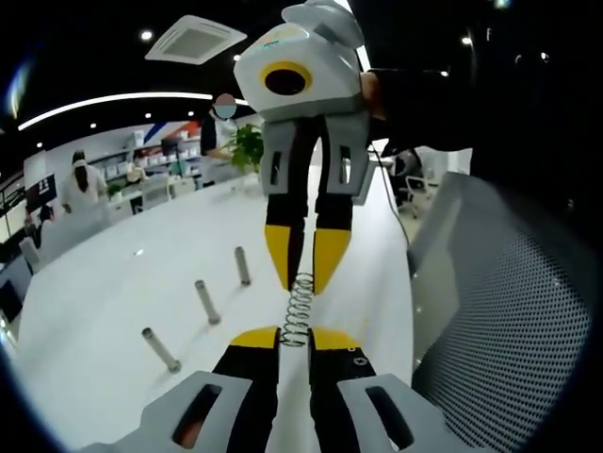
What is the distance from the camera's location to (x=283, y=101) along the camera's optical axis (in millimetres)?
110

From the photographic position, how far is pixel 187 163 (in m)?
3.517

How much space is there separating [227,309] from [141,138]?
4.914 m

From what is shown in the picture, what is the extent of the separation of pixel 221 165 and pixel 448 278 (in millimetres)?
1573

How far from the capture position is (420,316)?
20.5 centimetres

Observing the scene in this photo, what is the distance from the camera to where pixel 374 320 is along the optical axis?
20.0cm

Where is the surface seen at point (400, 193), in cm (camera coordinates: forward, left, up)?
(337.1, -188.5, 74.7)

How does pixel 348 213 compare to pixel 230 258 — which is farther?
pixel 230 258

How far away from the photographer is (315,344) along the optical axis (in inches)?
3.32

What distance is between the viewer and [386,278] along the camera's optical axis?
10.49 inches

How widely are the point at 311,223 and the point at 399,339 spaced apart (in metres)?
0.359

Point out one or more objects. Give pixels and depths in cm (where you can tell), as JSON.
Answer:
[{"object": "counter", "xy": [105, 283]}, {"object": "pins", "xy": [206, 302], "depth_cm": 19.6}]

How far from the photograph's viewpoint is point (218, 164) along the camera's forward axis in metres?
1.413

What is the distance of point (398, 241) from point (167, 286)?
1.432 ft

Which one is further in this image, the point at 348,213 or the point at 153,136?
the point at 153,136

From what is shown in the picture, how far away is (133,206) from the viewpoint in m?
2.030

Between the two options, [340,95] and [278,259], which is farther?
[278,259]

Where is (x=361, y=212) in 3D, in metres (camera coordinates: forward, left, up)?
(0.542, -0.171, 0.059)
